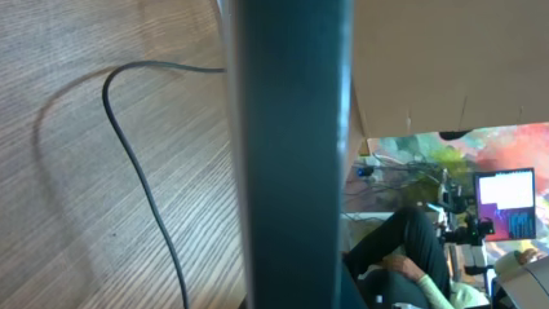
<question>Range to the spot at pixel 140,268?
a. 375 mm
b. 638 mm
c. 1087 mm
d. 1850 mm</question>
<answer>a. 375 mm</answer>
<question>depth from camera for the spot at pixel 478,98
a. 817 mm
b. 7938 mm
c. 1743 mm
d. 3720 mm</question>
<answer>a. 817 mm</answer>
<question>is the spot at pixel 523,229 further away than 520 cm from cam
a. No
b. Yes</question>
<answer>a. No</answer>
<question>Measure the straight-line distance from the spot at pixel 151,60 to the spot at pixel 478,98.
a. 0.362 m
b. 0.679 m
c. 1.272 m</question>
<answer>b. 0.679 m</answer>
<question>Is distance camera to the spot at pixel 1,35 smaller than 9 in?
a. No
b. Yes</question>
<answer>a. No</answer>
